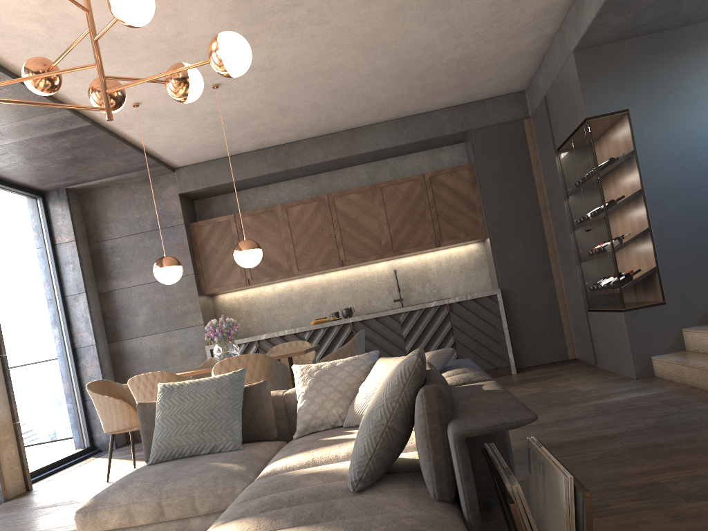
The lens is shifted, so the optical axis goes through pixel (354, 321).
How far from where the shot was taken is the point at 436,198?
275 inches

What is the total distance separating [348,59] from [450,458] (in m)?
4.15

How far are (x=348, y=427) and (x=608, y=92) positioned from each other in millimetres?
3712

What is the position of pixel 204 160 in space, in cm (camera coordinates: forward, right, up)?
(705, -173, 185)

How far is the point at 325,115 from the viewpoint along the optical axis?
6303 millimetres

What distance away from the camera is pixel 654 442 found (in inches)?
125

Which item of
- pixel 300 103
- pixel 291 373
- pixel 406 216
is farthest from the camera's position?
pixel 406 216

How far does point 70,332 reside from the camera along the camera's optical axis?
6.91 m

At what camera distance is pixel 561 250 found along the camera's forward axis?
647 cm

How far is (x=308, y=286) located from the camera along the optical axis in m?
7.49

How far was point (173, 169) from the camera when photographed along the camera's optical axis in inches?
279

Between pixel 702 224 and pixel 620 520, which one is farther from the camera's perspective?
pixel 702 224

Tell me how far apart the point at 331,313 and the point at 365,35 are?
10.9ft

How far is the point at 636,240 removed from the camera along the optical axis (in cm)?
502

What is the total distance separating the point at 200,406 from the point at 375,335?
375cm

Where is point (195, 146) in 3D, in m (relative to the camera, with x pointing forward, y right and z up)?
(6.51, -1.69, 1.86)

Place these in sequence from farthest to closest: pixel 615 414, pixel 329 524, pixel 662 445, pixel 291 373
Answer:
pixel 291 373
pixel 615 414
pixel 662 445
pixel 329 524

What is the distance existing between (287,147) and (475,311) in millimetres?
2832

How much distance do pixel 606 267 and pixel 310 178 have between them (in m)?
3.72

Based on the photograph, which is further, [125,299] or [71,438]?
[125,299]

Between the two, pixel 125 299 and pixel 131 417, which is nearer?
pixel 131 417

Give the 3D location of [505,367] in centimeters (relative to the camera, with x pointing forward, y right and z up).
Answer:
(675, 168, -51)

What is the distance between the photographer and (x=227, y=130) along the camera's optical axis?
619cm
